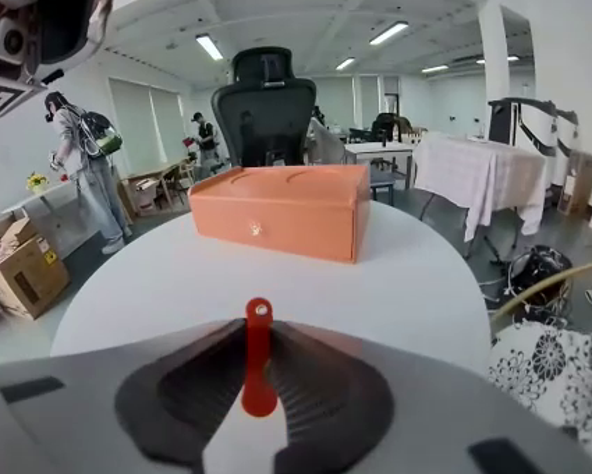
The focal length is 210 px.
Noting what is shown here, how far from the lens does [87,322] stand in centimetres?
16.1

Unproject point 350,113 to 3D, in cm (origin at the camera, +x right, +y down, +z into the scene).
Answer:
(150.3, -319.1, 499.1)

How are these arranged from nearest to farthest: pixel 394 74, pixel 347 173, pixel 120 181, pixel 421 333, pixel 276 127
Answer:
1. pixel 421 333
2. pixel 347 173
3. pixel 276 127
4. pixel 120 181
5. pixel 394 74

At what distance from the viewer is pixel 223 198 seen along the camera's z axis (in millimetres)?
264

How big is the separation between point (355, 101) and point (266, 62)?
5260mm

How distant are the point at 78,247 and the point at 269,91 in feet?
8.841

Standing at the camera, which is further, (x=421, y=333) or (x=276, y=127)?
(x=276, y=127)

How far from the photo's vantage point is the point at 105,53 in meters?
1.688

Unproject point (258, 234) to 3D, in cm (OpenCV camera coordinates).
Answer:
(-4.8, -0.2, 26.9)

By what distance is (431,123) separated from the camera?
16.348 feet

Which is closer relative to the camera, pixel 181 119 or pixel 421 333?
pixel 421 333

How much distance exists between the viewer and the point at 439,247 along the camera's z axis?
23.9 cm

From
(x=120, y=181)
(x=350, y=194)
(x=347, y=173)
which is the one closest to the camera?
(x=350, y=194)

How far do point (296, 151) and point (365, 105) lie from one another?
523.8 centimetres

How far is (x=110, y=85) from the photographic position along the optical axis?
2088 mm

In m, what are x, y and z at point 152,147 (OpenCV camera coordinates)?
(-2.909, -1.840, 3.473)

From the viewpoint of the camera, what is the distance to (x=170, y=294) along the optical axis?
0.207 metres

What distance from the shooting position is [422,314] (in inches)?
6.45

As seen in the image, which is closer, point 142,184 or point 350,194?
point 350,194

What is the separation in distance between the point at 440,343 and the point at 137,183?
380.7 centimetres

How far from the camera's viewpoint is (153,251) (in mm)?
290

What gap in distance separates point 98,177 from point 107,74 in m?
2.360

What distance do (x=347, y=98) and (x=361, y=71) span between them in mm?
792
